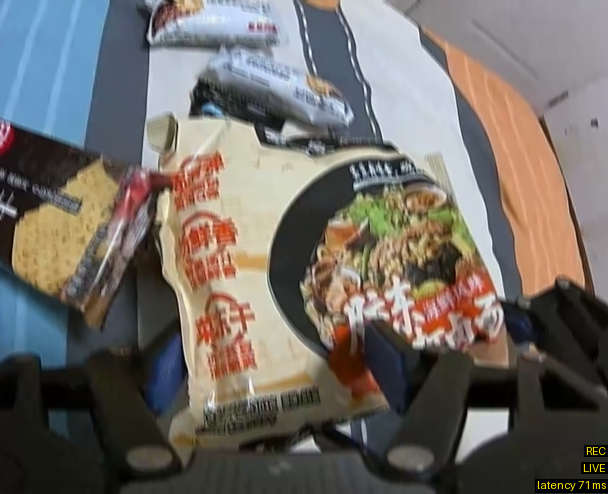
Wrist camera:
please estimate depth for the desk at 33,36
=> 19.1 cm.
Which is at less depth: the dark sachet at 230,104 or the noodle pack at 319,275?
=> The noodle pack.
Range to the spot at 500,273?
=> 34.3 cm.
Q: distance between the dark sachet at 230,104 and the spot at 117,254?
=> 13.1 cm.
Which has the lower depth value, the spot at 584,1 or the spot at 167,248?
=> The spot at 167,248.
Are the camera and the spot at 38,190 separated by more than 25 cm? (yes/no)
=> No.
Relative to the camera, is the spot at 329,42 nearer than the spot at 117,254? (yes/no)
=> No.
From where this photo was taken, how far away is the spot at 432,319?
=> 18.8 cm.
